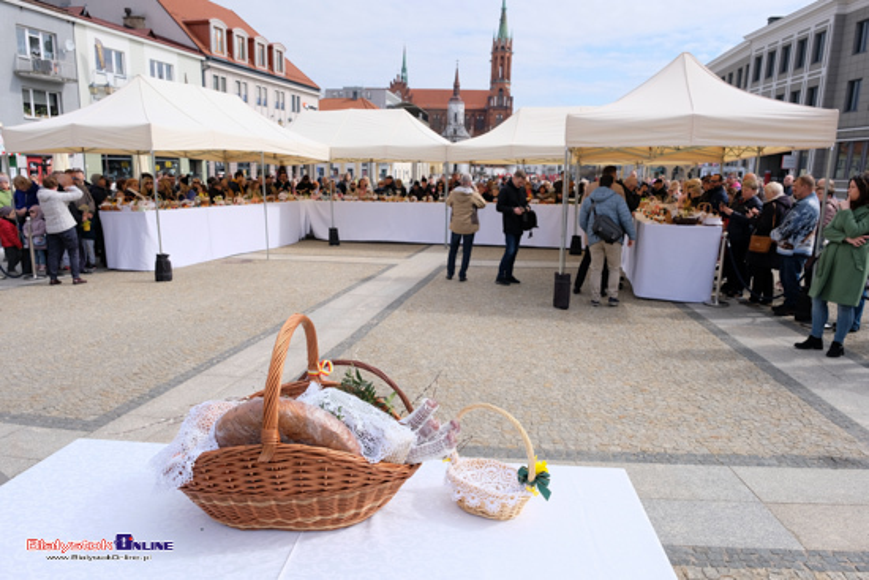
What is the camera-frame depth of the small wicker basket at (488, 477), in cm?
177.7
